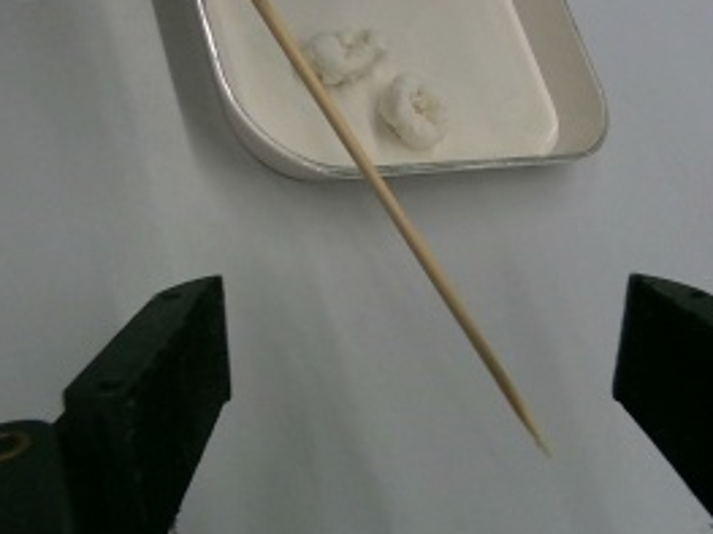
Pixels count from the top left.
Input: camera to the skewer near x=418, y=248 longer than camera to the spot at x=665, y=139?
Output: no
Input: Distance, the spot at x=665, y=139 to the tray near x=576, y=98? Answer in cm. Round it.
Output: 8 centimeters
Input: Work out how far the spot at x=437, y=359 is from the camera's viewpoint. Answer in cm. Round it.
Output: 17 centimeters
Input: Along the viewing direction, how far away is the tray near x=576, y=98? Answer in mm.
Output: 224 millimeters
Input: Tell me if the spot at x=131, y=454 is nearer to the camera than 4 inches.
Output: yes
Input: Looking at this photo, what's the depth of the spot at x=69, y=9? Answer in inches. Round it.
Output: 6 inches
